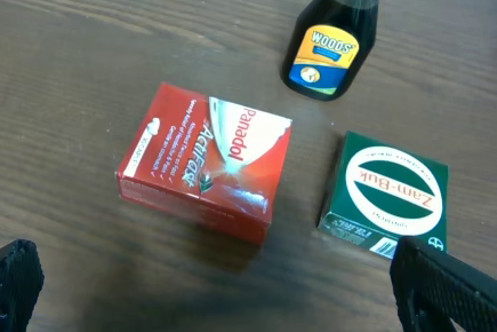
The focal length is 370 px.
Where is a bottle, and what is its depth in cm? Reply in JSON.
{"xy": [333, 39], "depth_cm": 23.8}
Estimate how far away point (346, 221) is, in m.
0.20
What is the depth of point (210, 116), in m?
0.22
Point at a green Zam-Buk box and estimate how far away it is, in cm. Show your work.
Position in the image: (385, 205)
Edges: (333, 182), (445, 221)
Size in the image = sqrt((445 - 333)^2 + (221 - 182)^2) = 119 px
Actual size: about 6.3 cm
Depth = focal length * actual size / size in the image = 370 * 6.3 / 119 = 19.6 cm
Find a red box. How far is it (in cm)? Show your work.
Position in the image: (200, 167)
Edges: (137, 136), (276, 182)
Size in the image = sqrt((276 - 137)^2 + (182 - 136)^2) = 146 px
Actual size: about 8.3 cm
Depth = focal length * actual size / size in the image = 370 * 8.3 / 146 = 21.0 cm
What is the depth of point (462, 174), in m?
0.25
